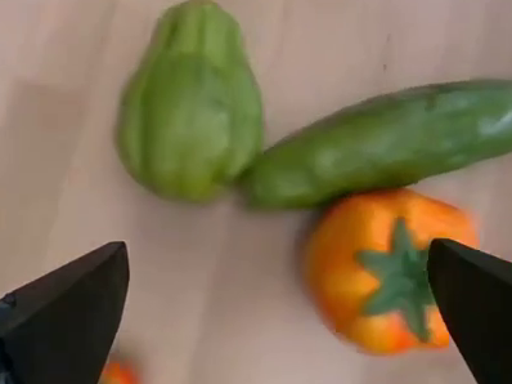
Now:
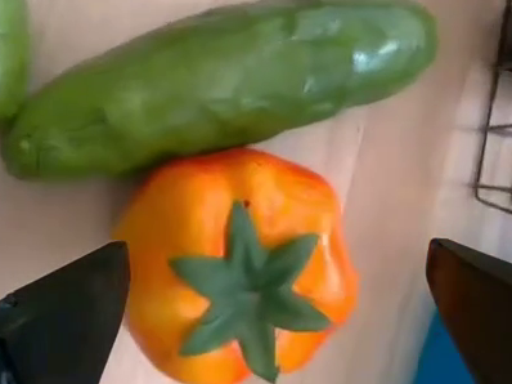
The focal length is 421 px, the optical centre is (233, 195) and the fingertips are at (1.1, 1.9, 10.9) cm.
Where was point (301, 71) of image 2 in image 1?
[438, 134]
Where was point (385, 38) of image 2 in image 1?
[505, 109]
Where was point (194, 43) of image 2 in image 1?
[363, 119]
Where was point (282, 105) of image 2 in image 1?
[424, 157]
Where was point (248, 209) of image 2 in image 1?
[404, 224]
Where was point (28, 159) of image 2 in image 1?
[260, 193]
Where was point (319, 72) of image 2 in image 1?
[452, 135]
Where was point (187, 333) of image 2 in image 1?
[364, 302]
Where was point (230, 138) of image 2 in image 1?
[388, 180]
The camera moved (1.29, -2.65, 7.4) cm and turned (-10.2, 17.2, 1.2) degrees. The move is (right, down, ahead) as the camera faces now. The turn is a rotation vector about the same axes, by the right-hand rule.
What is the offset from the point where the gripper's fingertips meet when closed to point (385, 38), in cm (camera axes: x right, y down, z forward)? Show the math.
In image 1: (505, 109)
Lens distortion: small, but there's too little parallax to triangulate reliably
Estimated depth ≈ 15.1 cm
Right of the camera = (x - centre x) · depth / focal length = (385 - 233) · 15.1 / 421 = 5.5 cm
Down from the camera = (y - centre y) · depth / focal length = (38 - 195) · 15.1 / 421 = -5.6 cm
Offset = (right, down, depth) - fingertips = (5.5, -5.6, 15.1) - (1.1, 1.9, 10.9) = (4.4, -7.5, 4.2) cm
Is that point where the fingertips would close? no
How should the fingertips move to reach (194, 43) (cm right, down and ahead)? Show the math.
In image 1: (363, 119)
Lens distortion: small
With the camera's turn undone = (363, 119) rotated by (10.2, -17.2, -1.2) degrees = (233, 42)
Shift in x = 233 - 194 = 39 px
Pixels from centre = 233 - 233 = 0 px
Depth = (focal length · move right - pixels from centre · move ahead) / shift = (421 · 1.29 - 0 · 7.4) / 39 = (543.09 - 0) / 39 = 543.09 / 39 = 13.9 cm
Right of the camera = (x - centre x) · depth / focal length = (194 - 233) · 13.9 / 421 = -1.3 cm
Down from the camera = (y - centre y) · depth / focal length = (43 - 195) · 13.9 / 421 = -5.0 cm
Offset = (right, down, depth) - fingertips = (-1.3, -5.0, 13.9) - (1.1, 1.9, 10.9) = (-2.4, -6.9, 3.0) cm
Is that point where the fingertips would close? no
